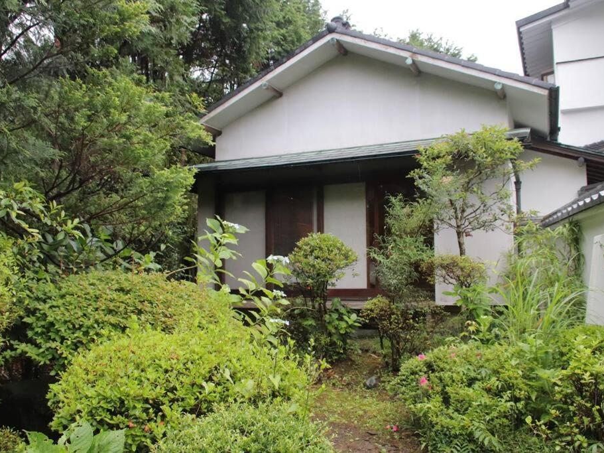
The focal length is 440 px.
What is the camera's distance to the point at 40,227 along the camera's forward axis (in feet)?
15.6

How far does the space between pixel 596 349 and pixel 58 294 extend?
14.4 feet

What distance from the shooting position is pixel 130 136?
5.00 meters

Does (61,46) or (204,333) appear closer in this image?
(204,333)

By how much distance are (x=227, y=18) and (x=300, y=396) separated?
1152 centimetres

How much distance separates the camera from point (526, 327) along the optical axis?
14.7ft

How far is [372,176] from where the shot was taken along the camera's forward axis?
8635mm

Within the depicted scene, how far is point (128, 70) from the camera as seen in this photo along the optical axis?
8.76m

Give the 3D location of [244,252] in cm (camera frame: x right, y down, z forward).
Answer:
(-126, 56, 955)

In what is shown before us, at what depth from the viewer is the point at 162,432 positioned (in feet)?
8.05

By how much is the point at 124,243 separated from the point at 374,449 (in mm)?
4239

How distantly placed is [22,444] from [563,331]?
14.0 feet

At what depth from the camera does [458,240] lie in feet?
22.0

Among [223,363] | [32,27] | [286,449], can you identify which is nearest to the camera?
[286,449]

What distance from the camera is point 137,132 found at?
5.03 metres

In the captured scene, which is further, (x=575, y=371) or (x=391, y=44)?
(x=391, y=44)

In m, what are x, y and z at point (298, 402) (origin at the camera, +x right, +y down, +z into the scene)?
(-0.02, 1.06, 2.64)

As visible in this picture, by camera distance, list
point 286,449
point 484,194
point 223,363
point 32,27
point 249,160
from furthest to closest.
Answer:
point 249,160 → point 484,194 → point 32,27 → point 223,363 → point 286,449

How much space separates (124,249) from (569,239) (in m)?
5.94

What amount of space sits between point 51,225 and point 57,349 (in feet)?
4.88

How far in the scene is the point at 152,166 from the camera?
17.3 feet

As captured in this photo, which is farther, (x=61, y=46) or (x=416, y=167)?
(x=416, y=167)

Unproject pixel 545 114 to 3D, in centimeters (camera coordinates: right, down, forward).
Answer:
(443, -204, 796)
